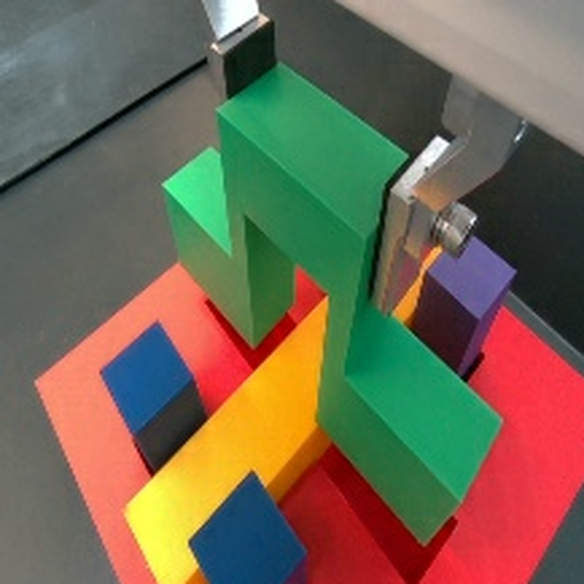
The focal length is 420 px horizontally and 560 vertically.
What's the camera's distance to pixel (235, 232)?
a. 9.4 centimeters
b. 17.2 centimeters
b.
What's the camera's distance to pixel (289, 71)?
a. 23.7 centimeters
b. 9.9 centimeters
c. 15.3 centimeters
c.
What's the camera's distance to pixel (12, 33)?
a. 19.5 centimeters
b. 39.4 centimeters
b.
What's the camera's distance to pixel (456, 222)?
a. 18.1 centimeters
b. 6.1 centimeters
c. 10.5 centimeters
c.
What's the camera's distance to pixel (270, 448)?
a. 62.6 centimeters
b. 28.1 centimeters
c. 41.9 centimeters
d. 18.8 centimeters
d.
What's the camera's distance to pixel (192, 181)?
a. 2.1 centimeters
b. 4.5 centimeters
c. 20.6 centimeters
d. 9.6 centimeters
c.
